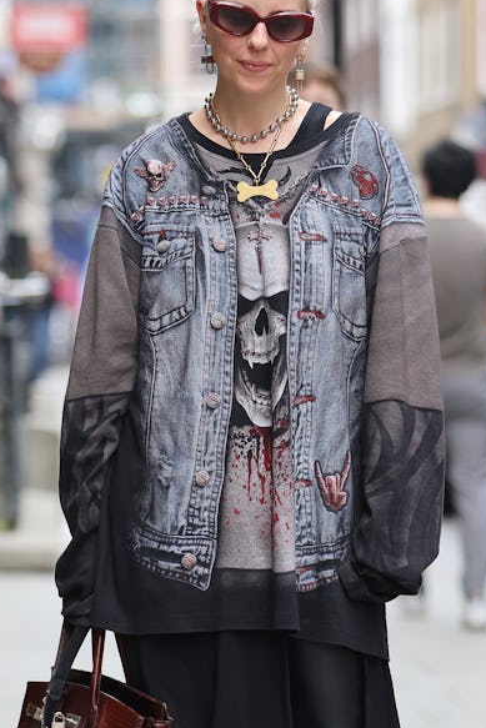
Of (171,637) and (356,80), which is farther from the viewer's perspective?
(356,80)

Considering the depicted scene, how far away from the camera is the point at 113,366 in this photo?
430cm

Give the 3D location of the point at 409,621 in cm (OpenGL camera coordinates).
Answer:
(71, -110, -1142)

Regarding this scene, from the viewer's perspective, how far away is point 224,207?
169 inches

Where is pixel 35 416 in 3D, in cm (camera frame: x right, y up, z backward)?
(-165, -42, -2118)

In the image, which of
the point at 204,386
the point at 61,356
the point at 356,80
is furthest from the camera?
the point at 356,80

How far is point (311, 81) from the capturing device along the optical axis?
10.4 meters

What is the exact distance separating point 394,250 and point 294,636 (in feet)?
2.11

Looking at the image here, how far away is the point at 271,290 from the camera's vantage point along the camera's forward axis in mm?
4298

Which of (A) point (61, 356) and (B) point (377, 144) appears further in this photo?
(A) point (61, 356)

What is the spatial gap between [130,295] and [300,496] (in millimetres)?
427

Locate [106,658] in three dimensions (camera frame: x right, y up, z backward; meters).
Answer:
(-0.52, -1.13, -10.19)

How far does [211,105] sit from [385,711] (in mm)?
1033

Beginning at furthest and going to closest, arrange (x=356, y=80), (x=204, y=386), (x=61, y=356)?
(x=356, y=80) → (x=61, y=356) → (x=204, y=386)

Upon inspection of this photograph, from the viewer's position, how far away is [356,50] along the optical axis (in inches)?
3073

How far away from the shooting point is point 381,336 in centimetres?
432

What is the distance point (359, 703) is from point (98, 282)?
2.65 feet

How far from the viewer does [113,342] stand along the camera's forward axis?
4302mm

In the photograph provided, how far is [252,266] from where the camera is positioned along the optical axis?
4.30m

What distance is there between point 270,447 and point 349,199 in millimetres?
421

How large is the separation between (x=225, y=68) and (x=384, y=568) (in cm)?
85

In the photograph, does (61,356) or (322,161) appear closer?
(322,161)

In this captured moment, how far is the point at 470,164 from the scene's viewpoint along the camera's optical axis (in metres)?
10.9
